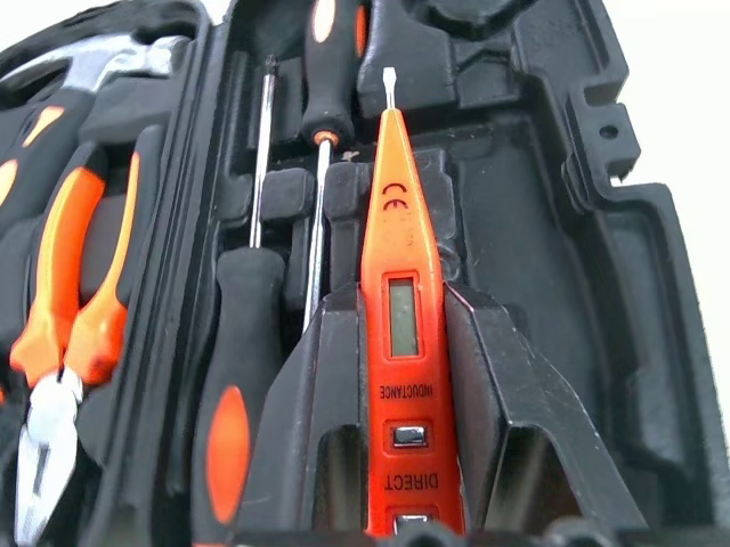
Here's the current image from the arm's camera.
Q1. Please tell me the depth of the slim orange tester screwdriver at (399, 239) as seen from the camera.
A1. Its depth is about 94 millimeters.

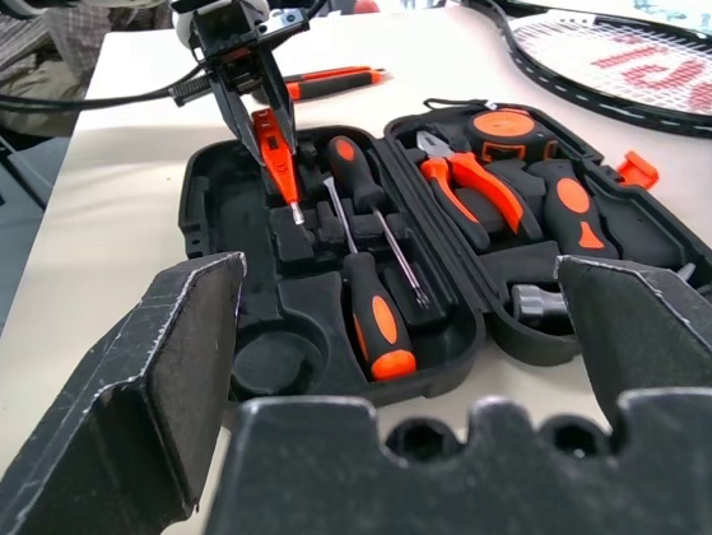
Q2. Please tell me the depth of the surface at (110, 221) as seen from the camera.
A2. Its depth is about 354 millimeters.

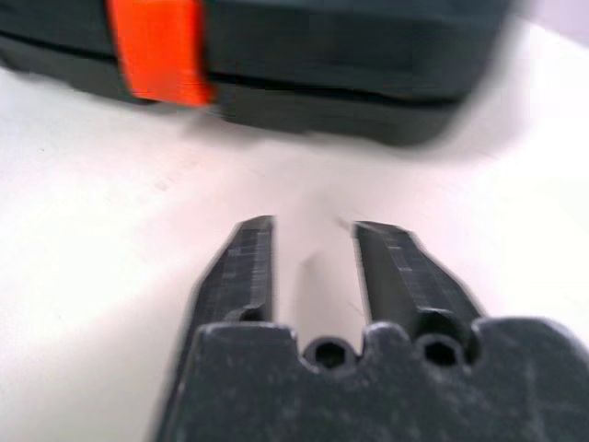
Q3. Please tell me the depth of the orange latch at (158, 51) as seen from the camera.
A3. Its depth is about 121 millimeters.

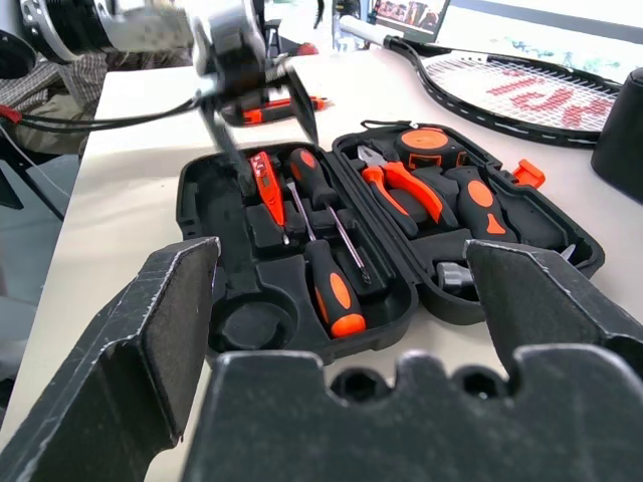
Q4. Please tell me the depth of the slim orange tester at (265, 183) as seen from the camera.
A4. Its depth is about 346 millimeters.

